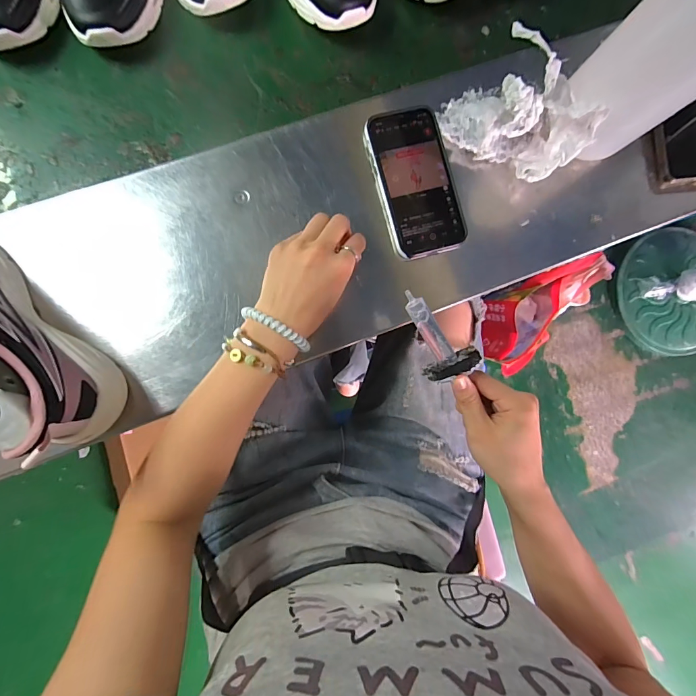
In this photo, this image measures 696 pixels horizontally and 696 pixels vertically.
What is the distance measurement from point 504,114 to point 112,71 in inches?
16.30

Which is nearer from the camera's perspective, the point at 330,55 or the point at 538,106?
the point at 538,106

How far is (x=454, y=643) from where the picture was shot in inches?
9.04

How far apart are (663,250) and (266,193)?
4.579 ft

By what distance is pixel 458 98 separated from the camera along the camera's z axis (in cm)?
40.8

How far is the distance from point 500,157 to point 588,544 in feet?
4.48

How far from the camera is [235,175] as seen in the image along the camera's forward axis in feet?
1.26

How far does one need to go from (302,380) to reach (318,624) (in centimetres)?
26.6

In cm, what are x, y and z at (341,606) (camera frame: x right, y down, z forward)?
(-0.4, 17.3, 25.5)

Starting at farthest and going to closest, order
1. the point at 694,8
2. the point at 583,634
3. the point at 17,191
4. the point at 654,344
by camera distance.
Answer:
the point at 654,344 > the point at 17,191 > the point at 583,634 > the point at 694,8

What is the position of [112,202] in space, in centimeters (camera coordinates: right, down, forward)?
(-24.0, -14.8, 38.8)

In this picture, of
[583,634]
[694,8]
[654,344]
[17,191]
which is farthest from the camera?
[654,344]

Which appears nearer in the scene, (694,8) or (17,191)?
(694,8)

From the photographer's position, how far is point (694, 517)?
1.33m

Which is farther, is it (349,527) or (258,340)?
(349,527)

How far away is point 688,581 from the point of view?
4.458 ft

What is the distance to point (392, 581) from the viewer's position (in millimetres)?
284

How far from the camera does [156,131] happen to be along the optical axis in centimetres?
40.6

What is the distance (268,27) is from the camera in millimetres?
418

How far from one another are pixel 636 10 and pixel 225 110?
0.38 m

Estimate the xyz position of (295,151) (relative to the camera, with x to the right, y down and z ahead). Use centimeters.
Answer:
(-5.4, -20.1, 39.0)

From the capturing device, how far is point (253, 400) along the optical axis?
1.077 ft

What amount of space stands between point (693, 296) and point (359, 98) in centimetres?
131.2
